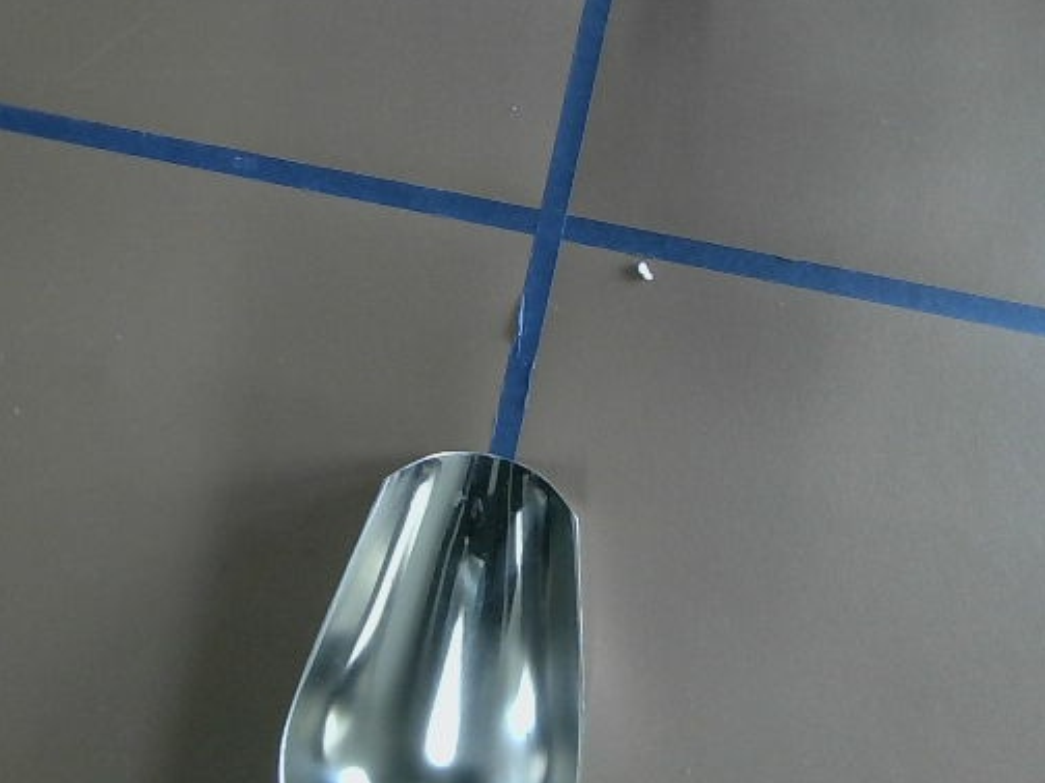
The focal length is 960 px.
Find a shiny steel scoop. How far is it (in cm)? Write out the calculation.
Position in the image: (434, 707)
Edge pixels: (320, 634), (579, 634)
Apparent size = 579 − 320 = 259 px
Actual size ≈ 8.9 cm
Distance from the camera = focal length × actual size ÷ apparent size = 960 × 8.9 ÷ 259 = 33.0 cm
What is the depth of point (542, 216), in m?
0.363
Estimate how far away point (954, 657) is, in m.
0.346
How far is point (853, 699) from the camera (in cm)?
34.7
